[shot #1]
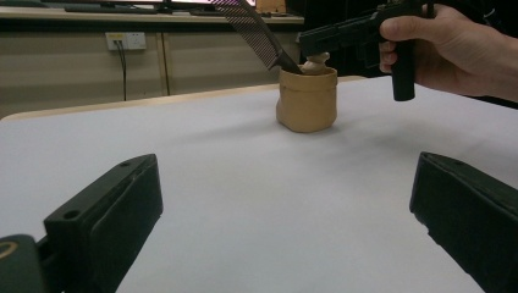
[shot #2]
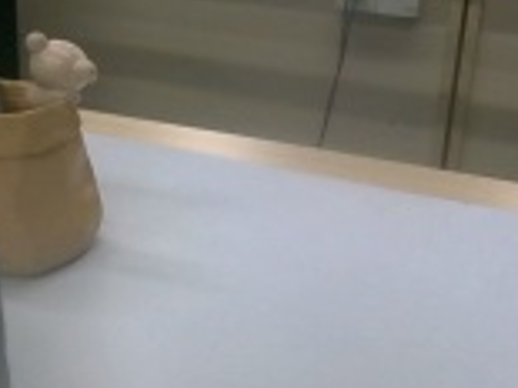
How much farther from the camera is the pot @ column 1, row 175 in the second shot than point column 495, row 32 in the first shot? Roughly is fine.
8 cm
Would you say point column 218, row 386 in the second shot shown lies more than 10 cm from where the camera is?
yep
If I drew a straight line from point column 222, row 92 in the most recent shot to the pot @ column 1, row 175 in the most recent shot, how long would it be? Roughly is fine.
141 cm
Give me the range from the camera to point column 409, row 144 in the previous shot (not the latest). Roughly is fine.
34 cm
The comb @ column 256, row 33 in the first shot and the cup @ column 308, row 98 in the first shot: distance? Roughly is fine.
10 cm
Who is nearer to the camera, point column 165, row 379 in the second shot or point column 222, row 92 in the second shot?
point column 165, row 379 in the second shot
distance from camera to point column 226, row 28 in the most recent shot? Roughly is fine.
164 cm
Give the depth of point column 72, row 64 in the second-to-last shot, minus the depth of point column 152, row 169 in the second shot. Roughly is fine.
76 cm
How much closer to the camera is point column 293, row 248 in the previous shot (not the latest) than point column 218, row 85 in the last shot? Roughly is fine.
152 cm
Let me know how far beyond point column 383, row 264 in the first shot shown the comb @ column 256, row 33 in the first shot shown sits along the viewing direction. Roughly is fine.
14 cm
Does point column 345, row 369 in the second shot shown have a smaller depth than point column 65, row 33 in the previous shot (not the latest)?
yep
